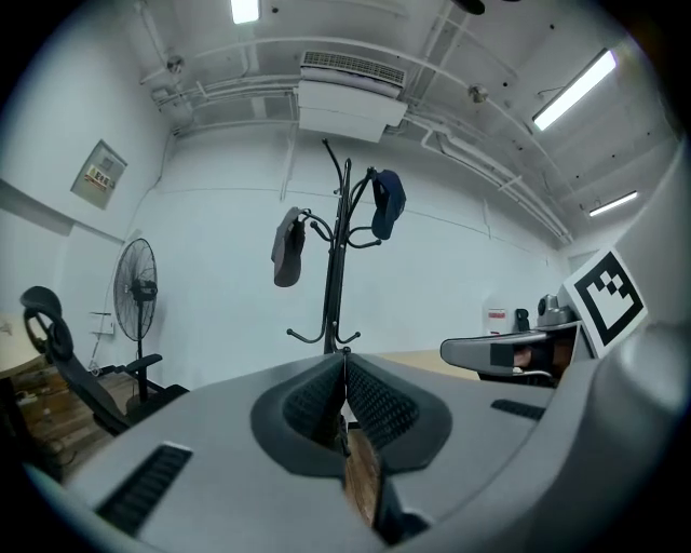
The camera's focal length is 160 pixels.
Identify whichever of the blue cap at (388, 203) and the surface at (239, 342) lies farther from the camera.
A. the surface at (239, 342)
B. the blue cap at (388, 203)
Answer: A. the surface at (239, 342)
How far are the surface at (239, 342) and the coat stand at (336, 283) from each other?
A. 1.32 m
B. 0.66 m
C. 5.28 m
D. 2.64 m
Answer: A. 1.32 m
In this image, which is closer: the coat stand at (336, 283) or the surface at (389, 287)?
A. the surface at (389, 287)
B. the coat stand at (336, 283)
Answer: B. the coat stand at (336, 283)
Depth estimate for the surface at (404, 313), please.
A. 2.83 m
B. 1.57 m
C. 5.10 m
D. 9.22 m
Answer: B. 1.57 m
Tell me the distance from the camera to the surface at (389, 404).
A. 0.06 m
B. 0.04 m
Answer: A. 0.06 m
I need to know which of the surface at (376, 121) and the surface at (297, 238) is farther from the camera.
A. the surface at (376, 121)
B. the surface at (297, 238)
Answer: A. the surface at (376, 121)
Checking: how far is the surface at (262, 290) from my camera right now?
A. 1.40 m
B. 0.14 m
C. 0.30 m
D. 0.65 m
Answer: A. 1.40 m
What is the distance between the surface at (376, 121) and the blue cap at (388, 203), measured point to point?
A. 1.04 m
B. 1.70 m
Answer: B. 1.70 m
